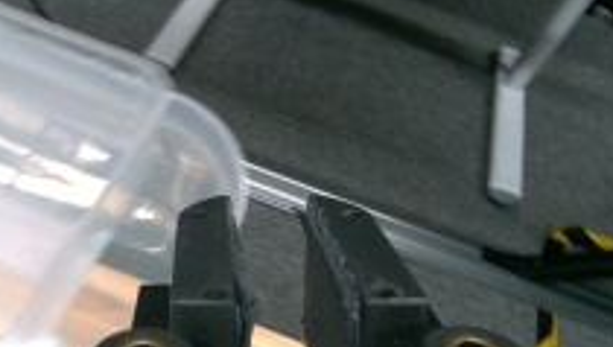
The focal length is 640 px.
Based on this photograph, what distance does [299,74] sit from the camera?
4.761 ft

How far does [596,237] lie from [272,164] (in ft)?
2.23

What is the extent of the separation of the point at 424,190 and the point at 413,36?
1.615 feet

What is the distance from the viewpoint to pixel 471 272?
1.23 meters

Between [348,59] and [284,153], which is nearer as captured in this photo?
[284,153]

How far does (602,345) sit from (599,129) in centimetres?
59.3

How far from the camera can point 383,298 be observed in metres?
0.08

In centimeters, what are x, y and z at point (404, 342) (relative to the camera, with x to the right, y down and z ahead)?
(1.2, 2.1, 7.9)

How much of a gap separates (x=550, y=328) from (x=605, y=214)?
0.37m

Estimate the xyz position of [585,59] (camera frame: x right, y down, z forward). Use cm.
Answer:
(72.3, -29.7, 180.2)

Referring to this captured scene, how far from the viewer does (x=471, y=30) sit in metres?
1.74

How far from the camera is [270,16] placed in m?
1.55

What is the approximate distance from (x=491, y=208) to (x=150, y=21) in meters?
0.84

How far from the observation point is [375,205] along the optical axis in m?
1.28

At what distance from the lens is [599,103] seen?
1.70 m

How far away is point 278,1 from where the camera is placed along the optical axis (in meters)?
1.59

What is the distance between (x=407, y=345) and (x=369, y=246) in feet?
0.06

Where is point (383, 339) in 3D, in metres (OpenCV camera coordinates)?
(0.009, 0.020, 0.079)

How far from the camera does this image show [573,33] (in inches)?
73.46

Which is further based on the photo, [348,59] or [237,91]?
[348,59]
